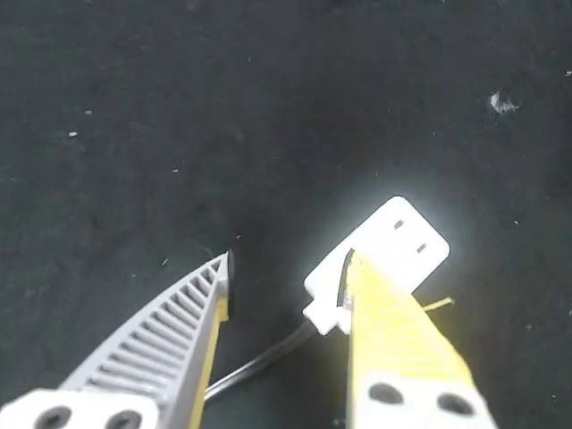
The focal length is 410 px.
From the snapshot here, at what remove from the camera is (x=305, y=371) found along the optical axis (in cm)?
15.1

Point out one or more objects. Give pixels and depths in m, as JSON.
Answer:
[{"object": "socket", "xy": [393, 242], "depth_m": 0.151}]

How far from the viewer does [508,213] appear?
18.3 cm

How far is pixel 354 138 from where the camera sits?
0.626 feet

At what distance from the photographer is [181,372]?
0.08m

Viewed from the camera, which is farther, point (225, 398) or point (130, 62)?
point (130, 62)

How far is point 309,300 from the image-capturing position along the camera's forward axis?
0.526 ft

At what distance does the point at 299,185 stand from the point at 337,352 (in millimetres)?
70

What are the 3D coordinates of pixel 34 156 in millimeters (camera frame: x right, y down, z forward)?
(-103, -22, 174)

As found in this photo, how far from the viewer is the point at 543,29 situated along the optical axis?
0.23 meters

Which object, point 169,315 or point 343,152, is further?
point 343,152

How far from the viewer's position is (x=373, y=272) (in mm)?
115

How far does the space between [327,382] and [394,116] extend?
124 mm

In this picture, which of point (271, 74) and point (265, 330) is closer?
point (265, 330)

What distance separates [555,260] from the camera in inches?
6.93

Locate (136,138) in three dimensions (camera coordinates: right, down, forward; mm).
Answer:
(-62, -32, 182)

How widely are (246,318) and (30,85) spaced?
14.5 cm

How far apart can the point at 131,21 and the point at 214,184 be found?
101mm
